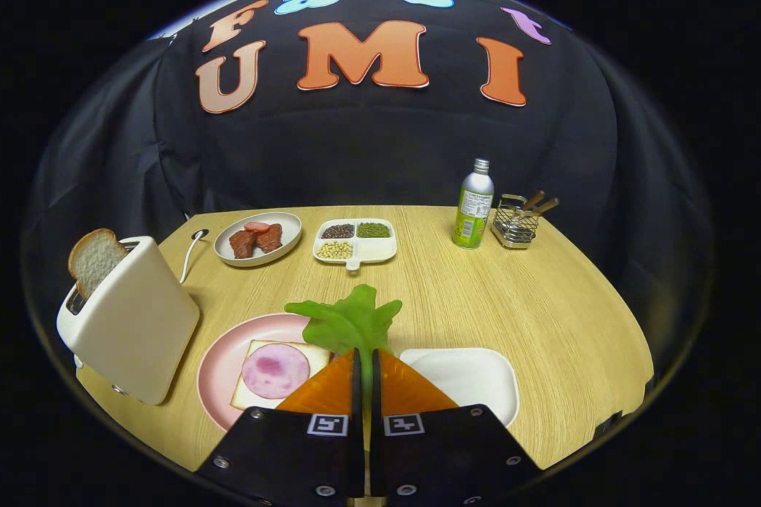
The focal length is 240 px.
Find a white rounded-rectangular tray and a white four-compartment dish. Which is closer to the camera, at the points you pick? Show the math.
White rounded-rectangular tray: pixel (477, 377), depth ~ 22.0 cm
White four-compartment dish: pixel (376, 251), depth ~ 44.9 cm
Depths: 22.0 < 44.9
Closer: white rounded-rectangular tray
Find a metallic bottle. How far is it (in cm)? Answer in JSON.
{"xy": [474, 206], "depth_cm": 41.1}
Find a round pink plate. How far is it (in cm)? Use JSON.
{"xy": [219, 369], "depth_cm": 21.1}
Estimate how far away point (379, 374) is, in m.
0.108
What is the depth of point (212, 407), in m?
0.158
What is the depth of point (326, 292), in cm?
37.0
